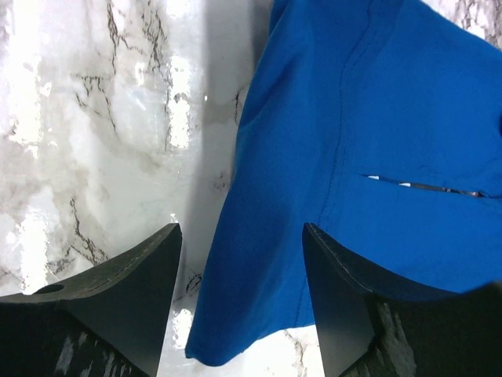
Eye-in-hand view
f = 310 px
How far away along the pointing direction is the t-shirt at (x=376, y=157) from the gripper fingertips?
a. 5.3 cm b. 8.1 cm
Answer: b.
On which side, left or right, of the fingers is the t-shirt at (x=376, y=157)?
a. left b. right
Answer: b.
